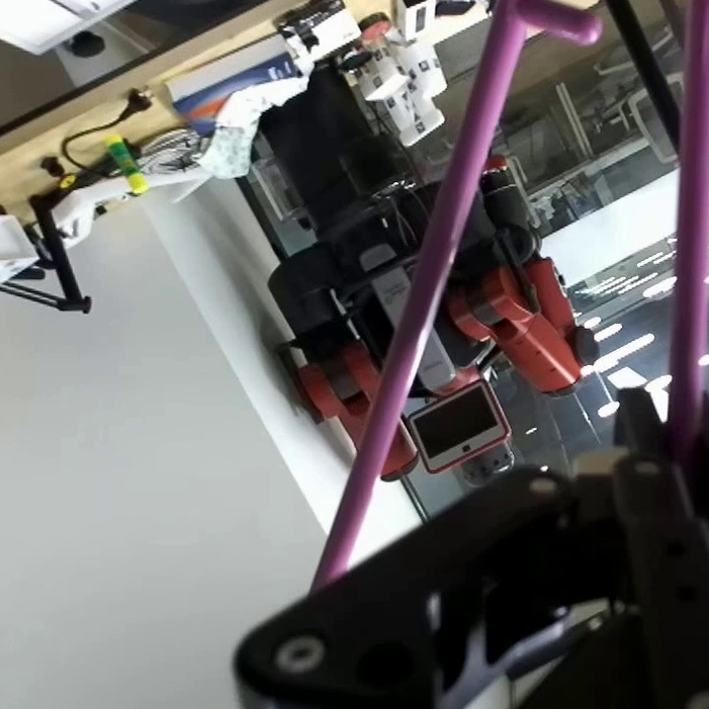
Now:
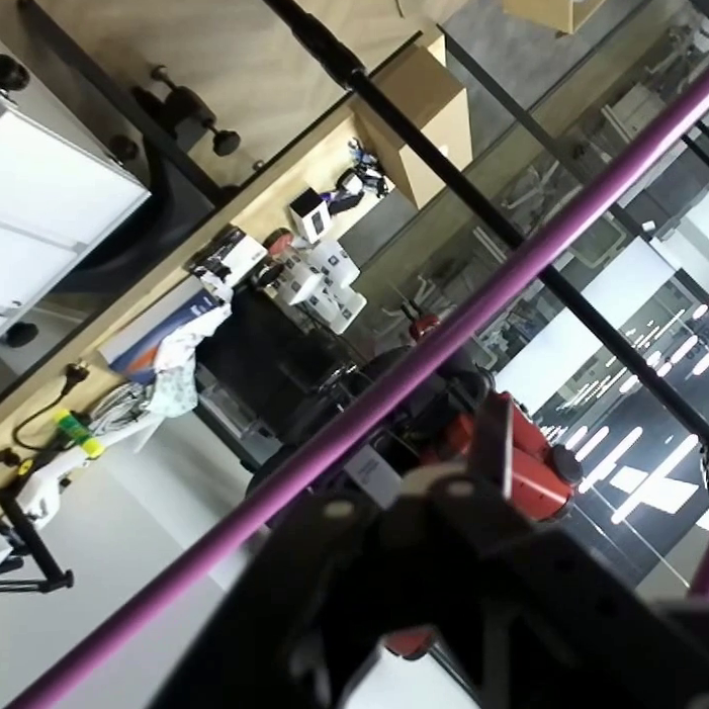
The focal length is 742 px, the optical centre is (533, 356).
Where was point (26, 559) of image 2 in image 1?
[49, 273]
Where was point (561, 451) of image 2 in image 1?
[584, 333]
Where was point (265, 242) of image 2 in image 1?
[361, 22]
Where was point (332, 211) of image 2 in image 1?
[438, 12]
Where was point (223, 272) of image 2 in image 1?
[310, 41]
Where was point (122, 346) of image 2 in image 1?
[190, 87]
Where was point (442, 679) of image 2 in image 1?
[406, 505]
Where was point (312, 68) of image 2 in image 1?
out of view
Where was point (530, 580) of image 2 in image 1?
on the gripper
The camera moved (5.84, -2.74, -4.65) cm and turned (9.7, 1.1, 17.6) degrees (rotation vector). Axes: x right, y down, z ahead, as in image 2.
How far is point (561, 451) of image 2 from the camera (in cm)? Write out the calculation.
Match in image 1: (584, 333)
Lens distortion: small
Corrected for the turn = (584, 333) rotated by (-9.7, -1.1, -17.6) degrees = (580, 445)
Shift in x = 580 − 561 = 19 px
Pixels from centre = 580 − 533 = 47 px
Depth = (focal length × move right − pixels from centre × move ahead) / shift = (742 × 5.84 − 47 × (-4.65)) / 19 = (4333.28 − (-218.55)) / 19 = 4551.83 / 19 = 239.6 cm
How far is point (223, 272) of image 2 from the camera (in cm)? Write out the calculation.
Match in image 1: (310, 41)
Lens distortion: small
Corrected for the turn = (310, 41) rotated by (-9.7, -1.1, -17.6) degrees = (242, 256)
Shift in x = 242 − 223 = 19 px
Pixels from centre = 242 − 533 = -291 px
Depth = (focal length × move right − pixels from centre × move ahead) / shift = (742 × 5.84 − (-291) × (-4.65)) / 19 = (4333.28 − 1353.15) / 19 = 2980.13 / 19 = 156.8 cm
